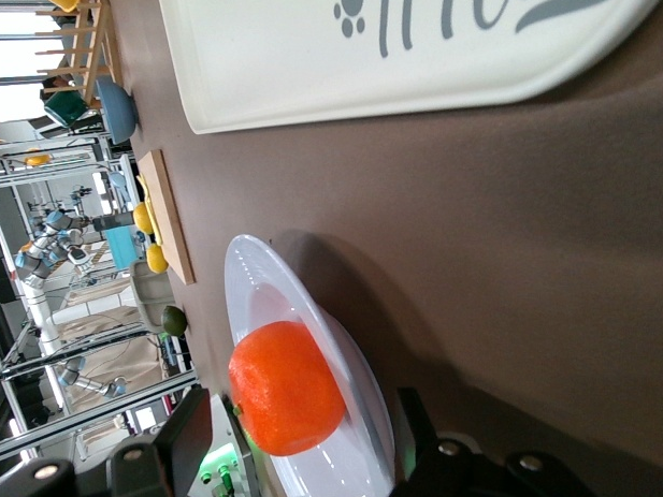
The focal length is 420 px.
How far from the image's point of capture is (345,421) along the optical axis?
23.7 cm

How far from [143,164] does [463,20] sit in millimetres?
881

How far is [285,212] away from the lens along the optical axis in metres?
0.264

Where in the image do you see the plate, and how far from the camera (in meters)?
[257, 281], 0.258 meters

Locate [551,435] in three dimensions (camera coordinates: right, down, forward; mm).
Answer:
(64, 55, 120)

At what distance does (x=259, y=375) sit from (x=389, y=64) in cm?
15.1

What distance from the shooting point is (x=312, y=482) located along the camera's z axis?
0.932ft

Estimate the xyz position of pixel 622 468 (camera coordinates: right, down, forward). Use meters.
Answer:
(0.073, 0.055, 0.103)

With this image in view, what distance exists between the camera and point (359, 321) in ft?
0.687

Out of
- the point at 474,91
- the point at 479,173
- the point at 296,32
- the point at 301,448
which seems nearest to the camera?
the point at 474,91

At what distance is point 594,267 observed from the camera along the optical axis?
0.097 metres

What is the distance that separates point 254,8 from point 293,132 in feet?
0.224

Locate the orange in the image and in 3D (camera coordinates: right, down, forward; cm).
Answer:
[285, 388], at (-2.2, 6.8, 20.0)

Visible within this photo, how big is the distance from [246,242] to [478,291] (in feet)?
0.450

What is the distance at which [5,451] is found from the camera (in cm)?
120.8

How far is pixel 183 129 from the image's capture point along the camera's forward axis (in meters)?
0.486

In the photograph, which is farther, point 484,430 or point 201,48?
point 201,48

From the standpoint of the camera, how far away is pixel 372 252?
0.183 meters

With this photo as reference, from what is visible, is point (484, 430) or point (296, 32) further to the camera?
point (296, 32)
